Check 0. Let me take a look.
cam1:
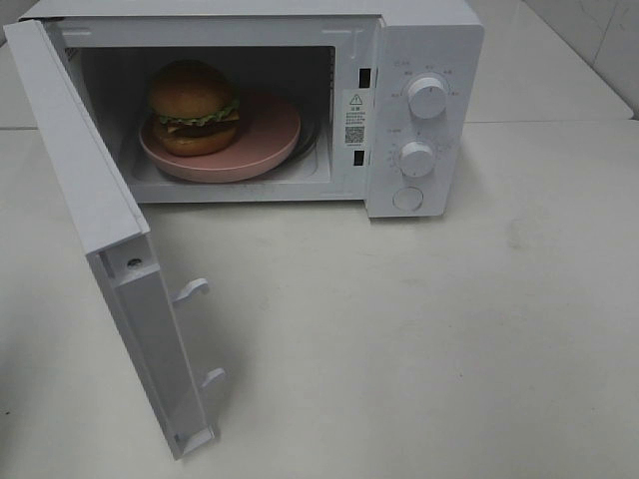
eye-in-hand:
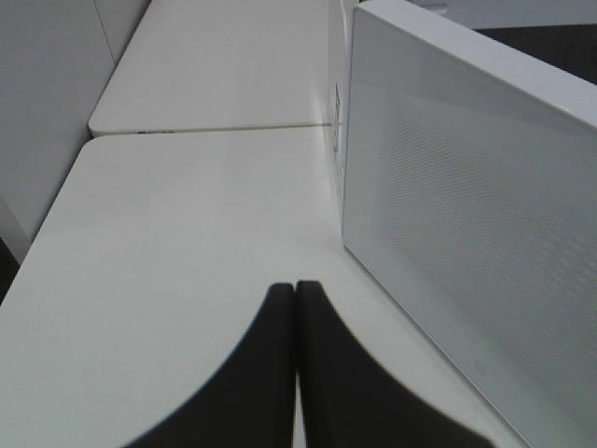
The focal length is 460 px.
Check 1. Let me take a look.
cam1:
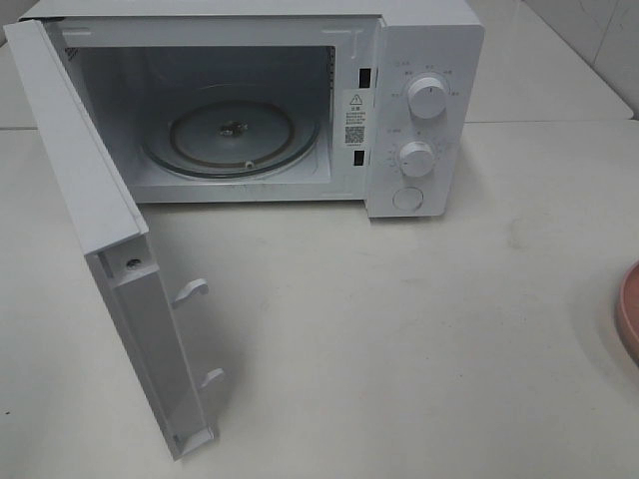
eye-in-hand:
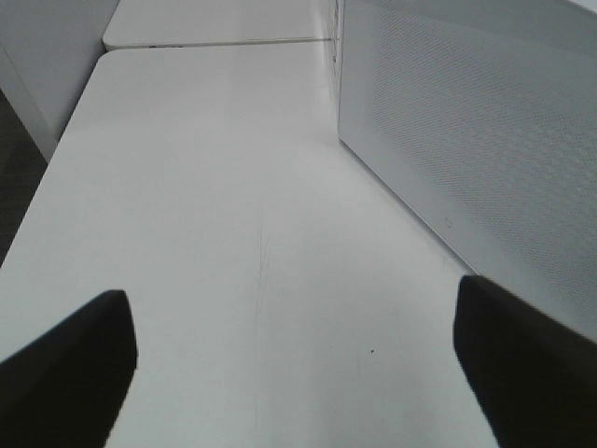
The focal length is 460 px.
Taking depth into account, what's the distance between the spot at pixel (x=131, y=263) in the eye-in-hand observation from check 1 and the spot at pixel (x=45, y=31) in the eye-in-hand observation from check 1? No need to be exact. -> 13 inches.
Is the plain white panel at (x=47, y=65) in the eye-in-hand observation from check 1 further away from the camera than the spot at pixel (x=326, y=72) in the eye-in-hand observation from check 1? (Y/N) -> N.
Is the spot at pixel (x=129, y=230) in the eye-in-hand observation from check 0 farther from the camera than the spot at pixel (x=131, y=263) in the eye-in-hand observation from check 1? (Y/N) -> Y.
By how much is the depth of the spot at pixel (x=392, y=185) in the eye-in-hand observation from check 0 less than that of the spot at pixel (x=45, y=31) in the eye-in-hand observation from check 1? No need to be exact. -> 8 inches.
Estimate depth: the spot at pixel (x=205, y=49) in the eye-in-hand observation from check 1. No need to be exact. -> 27 inches.
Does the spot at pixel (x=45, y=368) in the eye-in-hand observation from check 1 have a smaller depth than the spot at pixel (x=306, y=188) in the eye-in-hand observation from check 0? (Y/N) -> Y.
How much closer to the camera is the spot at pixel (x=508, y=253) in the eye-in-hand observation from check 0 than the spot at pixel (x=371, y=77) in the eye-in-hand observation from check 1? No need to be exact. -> 6 inches.
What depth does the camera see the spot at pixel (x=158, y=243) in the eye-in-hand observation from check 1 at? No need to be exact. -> 18 inches.
